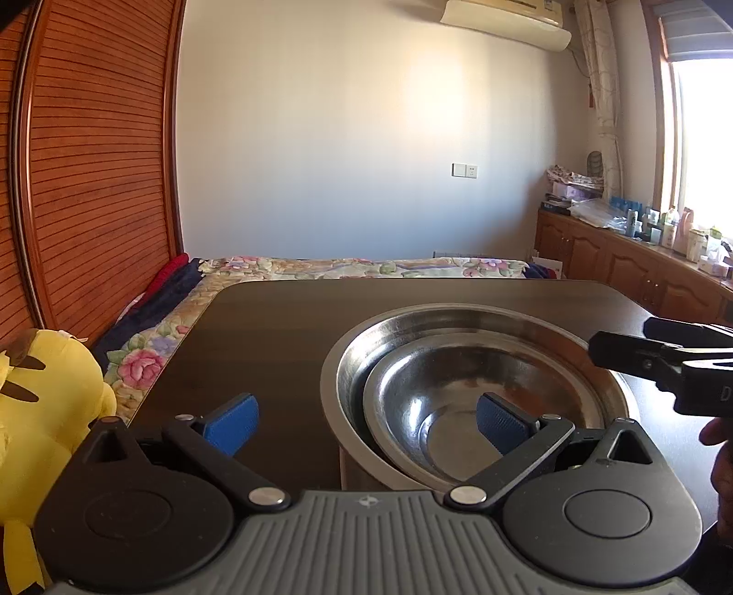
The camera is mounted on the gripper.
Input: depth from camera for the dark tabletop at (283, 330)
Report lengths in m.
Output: 0.37
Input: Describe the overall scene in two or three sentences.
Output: Shiny metal bowls, one nested inside the other, sit on a dark table in a sunlit room, with an open gripper in the foreground. A floral-patterned covering lies behind the table, and a yellow plush-like character is at the left. A wooden cabinet topped with bottles and other clutter runs beneath a bright window on the right.
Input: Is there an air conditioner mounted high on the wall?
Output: Yes, there is an air conditioner high on the wall.
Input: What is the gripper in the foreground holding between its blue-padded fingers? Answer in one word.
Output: Nothing
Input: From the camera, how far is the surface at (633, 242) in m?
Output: 1.25
